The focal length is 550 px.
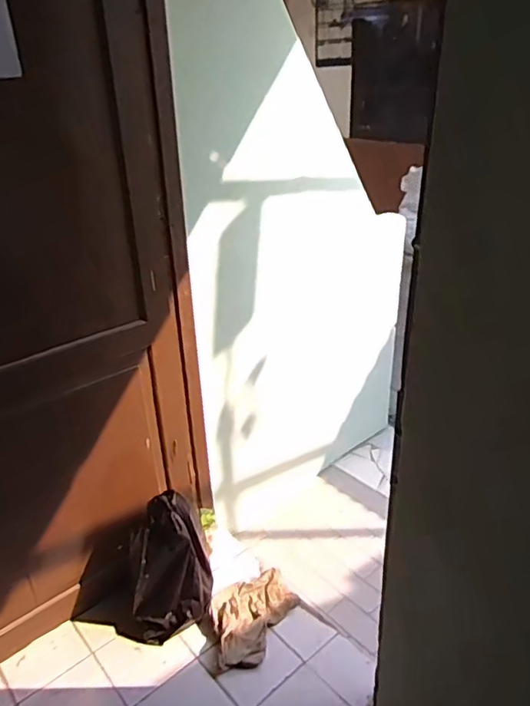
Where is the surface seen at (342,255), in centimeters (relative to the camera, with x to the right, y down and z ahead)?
(30.0, -38.1, 213.8)

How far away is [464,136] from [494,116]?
0.04m

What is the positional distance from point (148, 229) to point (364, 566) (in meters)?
1.47

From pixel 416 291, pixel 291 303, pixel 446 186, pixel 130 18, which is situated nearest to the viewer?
pixel 446 186

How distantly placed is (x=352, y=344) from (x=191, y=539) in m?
1.11

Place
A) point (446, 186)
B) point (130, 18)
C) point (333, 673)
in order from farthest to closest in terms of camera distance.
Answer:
point (333, 673) → point (130, 18) → point (446, 186)

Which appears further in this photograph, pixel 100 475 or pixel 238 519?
pixel 238 519

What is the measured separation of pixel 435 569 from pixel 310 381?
124.6 cm

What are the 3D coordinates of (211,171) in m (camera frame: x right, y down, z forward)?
(-0.151, -0.514, 1.554)

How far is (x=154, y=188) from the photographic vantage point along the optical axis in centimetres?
141.8

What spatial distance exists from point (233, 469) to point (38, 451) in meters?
0.82

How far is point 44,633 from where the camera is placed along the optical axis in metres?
1.54

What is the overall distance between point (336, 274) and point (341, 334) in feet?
0.87

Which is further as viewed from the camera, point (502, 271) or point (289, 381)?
point (289, 381)

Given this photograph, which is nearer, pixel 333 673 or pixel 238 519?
pixel 333 673

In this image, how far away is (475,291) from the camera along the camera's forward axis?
2.716 ft

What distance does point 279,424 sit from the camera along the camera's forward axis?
7.217 ft

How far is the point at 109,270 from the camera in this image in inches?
55.96

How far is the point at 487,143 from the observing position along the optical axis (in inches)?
28.30

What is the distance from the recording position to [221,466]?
193.8cm

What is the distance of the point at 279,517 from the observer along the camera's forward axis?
220.5cm

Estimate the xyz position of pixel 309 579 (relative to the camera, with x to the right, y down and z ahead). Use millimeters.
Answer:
(161, 813, 1967)

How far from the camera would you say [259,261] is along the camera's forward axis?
184.0 cm
